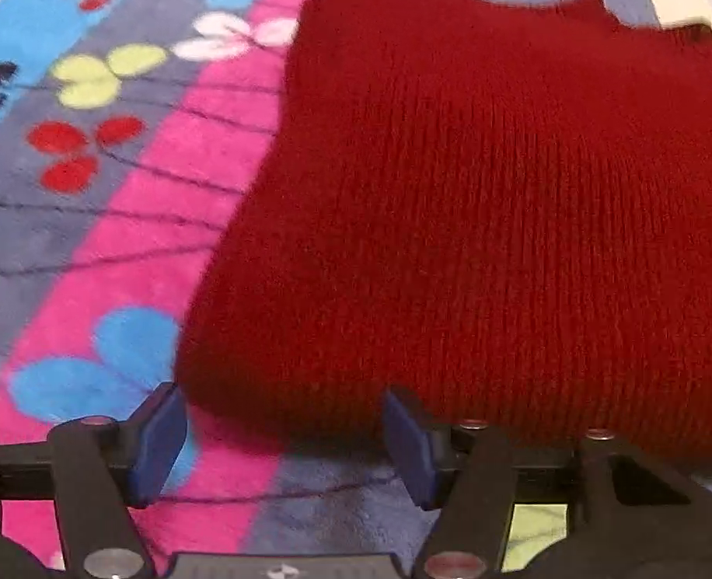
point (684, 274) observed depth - 0.201 m
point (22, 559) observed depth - 0.054 m
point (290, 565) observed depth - 0.062 m
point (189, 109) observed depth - 0.288 m
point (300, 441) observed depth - 0.203 m
